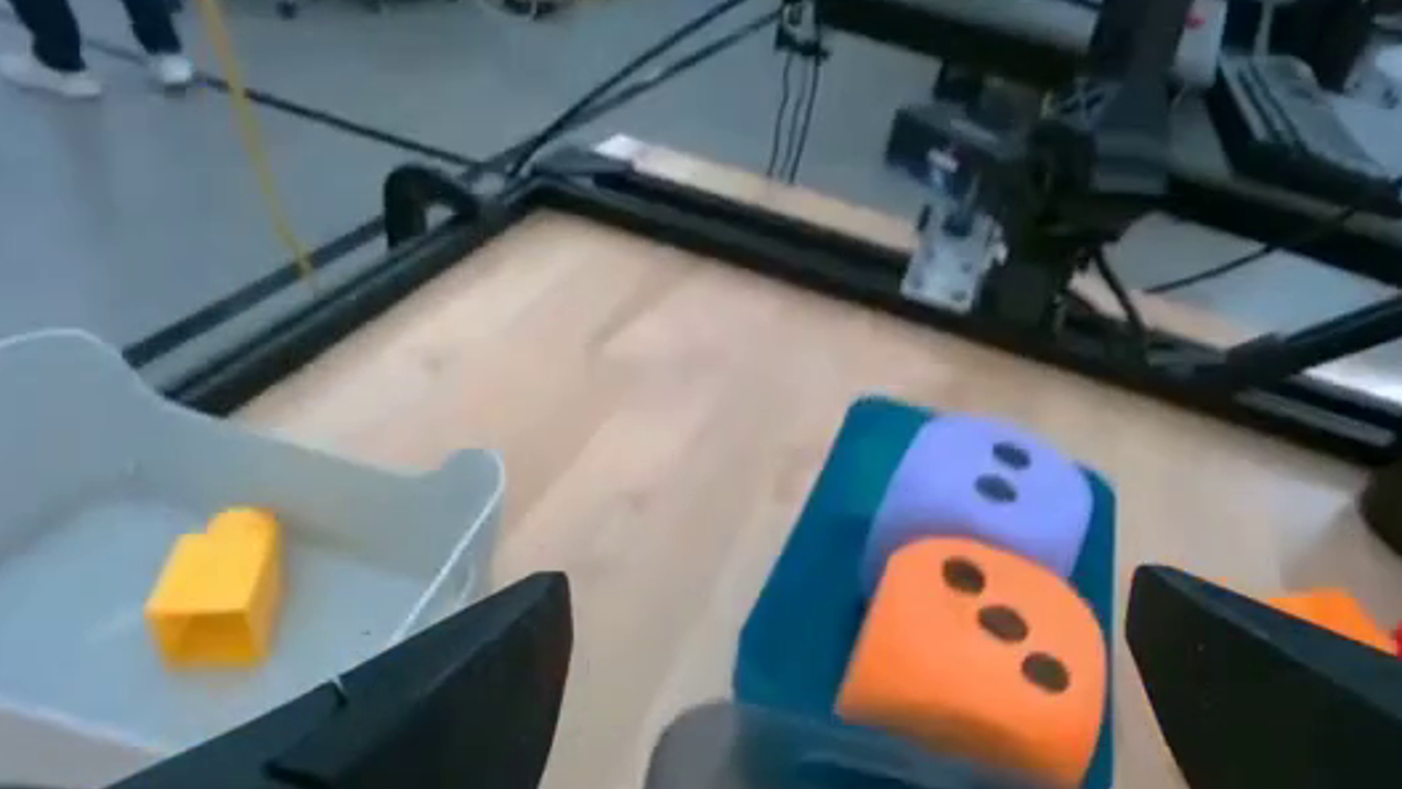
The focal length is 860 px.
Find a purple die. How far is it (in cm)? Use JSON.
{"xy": [986, 487], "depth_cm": 35.0}
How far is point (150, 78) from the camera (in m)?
2.892
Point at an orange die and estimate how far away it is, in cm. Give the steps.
Position in the image: (975, 676)
Edge pixels: (866, 616), (1104, 693)
Apparent size = sqrt((1104 - 866)**2 + (693 - 616)**2) = 250 px
Physical size ~ 7.9 cm
Distance from the camera = focal length * physical size / apparent size = 860 * 7.9 / 250 = 27.2 cm
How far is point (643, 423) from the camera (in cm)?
47.1
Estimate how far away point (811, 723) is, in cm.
24.4
